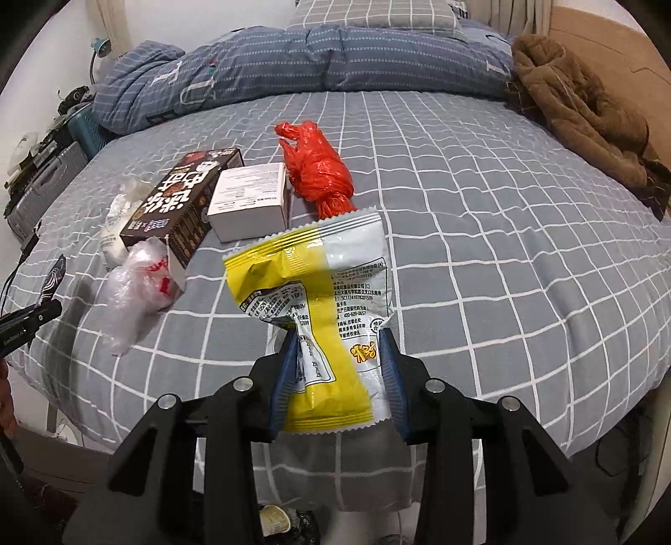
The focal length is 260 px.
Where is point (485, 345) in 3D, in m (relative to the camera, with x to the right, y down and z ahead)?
(0.103, 0.052, 0.160)

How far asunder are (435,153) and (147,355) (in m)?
0.410

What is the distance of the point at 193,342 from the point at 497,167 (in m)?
0.413

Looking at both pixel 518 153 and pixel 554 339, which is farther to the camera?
pixel 518 153

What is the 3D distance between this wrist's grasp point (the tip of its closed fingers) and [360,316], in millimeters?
31

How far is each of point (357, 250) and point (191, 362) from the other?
14.3 centimetres

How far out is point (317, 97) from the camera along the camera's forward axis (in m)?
0.588

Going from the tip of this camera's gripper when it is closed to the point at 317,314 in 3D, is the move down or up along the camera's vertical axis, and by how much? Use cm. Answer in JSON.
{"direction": "up", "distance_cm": 2.0}

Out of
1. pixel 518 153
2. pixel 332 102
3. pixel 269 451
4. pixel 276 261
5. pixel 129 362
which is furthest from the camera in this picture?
pixel 332 102

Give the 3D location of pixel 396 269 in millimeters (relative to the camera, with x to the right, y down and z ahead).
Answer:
(44, -3, 205)

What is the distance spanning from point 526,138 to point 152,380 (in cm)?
72.1

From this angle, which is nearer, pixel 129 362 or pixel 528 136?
pixel 129 362

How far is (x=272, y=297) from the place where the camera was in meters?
0.103

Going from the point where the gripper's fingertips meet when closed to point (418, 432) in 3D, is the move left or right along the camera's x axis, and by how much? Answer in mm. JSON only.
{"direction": "right", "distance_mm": 19}

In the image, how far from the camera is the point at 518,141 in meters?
0.381

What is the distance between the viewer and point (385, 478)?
11.9cm

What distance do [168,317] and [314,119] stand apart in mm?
454

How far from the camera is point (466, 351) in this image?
0.522ft

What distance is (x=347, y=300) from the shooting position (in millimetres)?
106

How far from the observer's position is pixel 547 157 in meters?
0.345

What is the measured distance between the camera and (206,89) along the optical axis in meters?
0.575

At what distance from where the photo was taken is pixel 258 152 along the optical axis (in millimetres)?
357

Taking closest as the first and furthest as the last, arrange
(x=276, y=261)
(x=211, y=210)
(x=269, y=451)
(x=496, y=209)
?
(x=276, y=261), (x=269, y=451), (x=211, y=210), (x=496, y=209)

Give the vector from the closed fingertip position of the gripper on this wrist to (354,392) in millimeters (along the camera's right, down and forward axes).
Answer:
(4, 10, -36)

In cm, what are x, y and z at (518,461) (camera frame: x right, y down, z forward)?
(4.4, 4.7, 4.0)

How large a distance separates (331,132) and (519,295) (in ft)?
1.217

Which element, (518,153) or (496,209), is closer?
(496,209)
